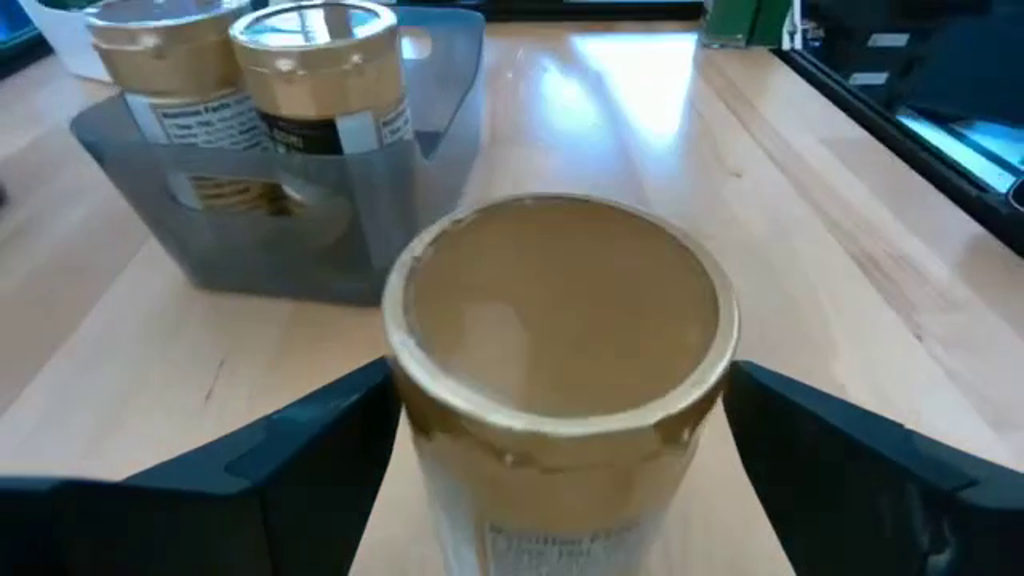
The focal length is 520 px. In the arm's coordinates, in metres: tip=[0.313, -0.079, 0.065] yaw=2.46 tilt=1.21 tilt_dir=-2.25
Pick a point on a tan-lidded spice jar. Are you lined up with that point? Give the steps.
Tan-lidded spice jar: at (560, 336)
Going straight down, the gripper lands at: (548, 547)
Error right in the picture ≈ 0.000 m
Error up in the picture ≈ 0.014 m
Picture right, in the arm's axes = (cos(yaw), sin(yaw)) = (cos(2.46), sin(2.46)) = (-0.777, 0.630)
Picture up, in the arm's axes = (-sin(yaw), cos(yaw)) = (-0.630, -0.777)
Move = error right · picture right + error up · picture up = 0.000 · (-0.777, 0.630) + 0.014 · (-0.630, -0.777) = (-0.009, -0.011) m
New position = tip + move = (0.313, -0.079) + (-0.009, -0.011) = (0.304, -0.090) m
Length of the move = √((-0.009)² + (-0.011)²) = 0.014 m
Lined up (within 0.02 m)? 0.014 < 0.02, so yes
